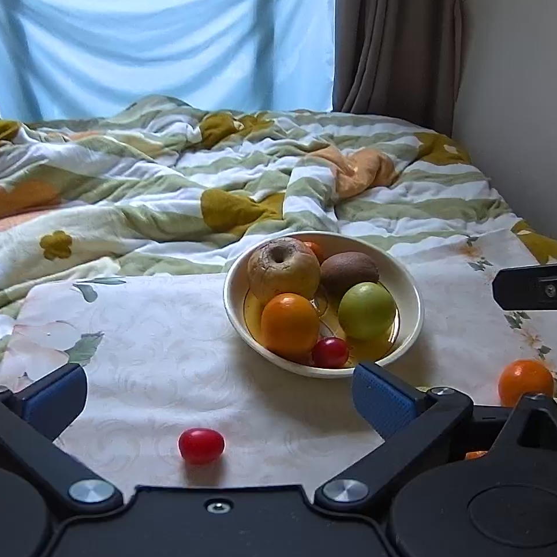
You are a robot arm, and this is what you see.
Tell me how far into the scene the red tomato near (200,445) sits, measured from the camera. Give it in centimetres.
30 cm
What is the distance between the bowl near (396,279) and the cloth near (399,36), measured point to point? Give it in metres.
1.23 m
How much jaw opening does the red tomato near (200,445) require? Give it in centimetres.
3 cm
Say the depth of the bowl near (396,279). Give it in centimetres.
43 cm
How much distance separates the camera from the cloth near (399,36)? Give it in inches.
49 in
